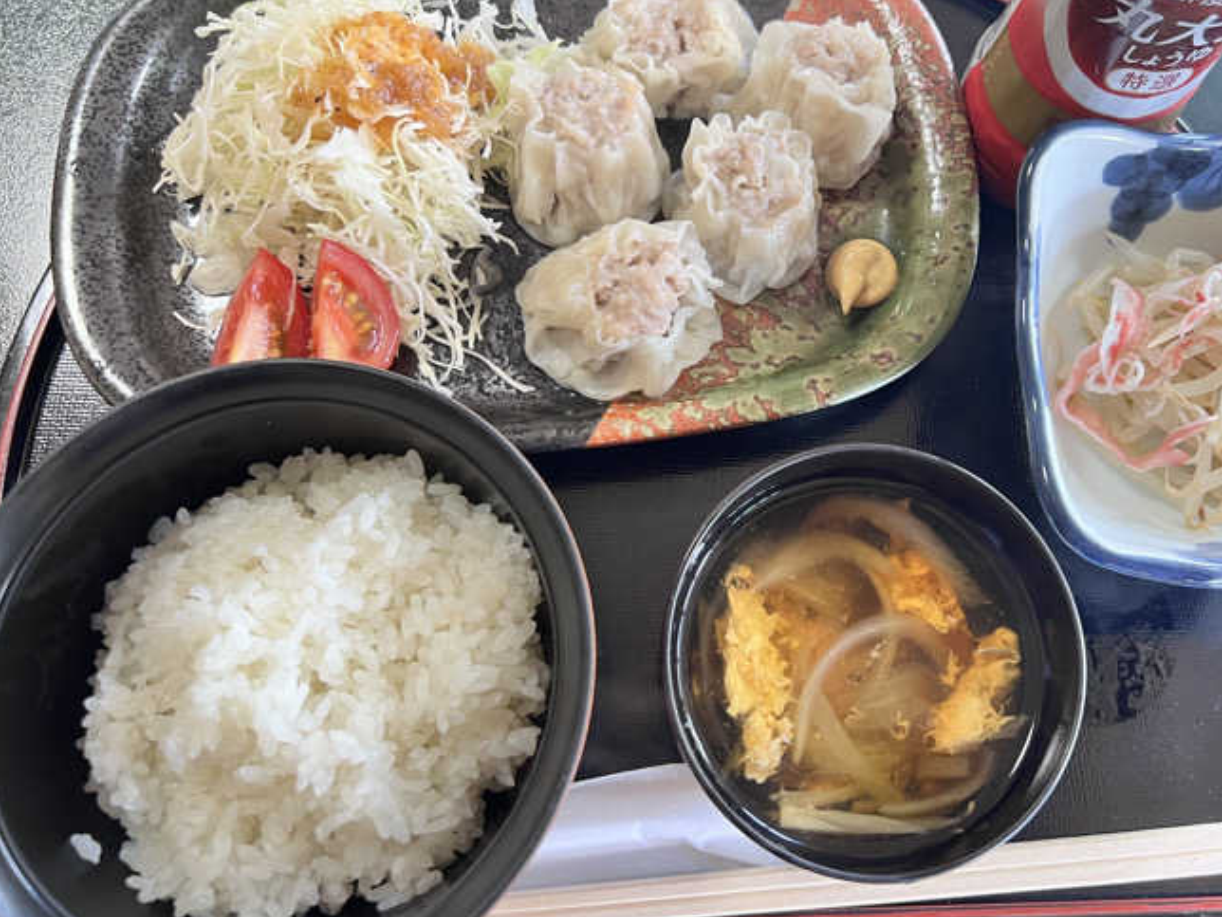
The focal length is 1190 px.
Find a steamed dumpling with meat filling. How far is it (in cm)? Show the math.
Pixel: (621, 310)
Opposite edges: (526, 344), (712, 278)
Apparent size = √((712 − 526)² + (344 − 278)²) = 197 px
Actual size ≈ 5.5 cm
Depth = focal length × actual size ÷ apparent size = 1190 × 5.5 ÷ 197 = 33.2 cm
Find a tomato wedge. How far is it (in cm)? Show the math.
Pixel: (351, 310)
Opposite edges: (327, 240), (376, 367)
Apparent size = √((376 − 327)² + (367 − 240)²) = 136 px
Actual size ≈ 3.8 cm
Depth = focal length × actual size ÷ apparent size = 1190 × 3.8 ÷ 136 = 33.2 cm
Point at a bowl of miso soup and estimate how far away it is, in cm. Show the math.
Pixel: (873, 661)
Opposite edges: (782, 464), (961, 862)
Apparent size = √((961 − 782)² + (862 − 464)²) = 436 px
Actual size ≈ 10.3 cm
Depth = focal length × actual size ÷ apparent size = 1190 × 10.3 ÷ 436 = 28.1 cm
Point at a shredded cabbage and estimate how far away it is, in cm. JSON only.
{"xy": [338, 164], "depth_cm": 34.2}
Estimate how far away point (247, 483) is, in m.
0.28
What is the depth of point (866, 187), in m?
0.37
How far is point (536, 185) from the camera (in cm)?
34.9
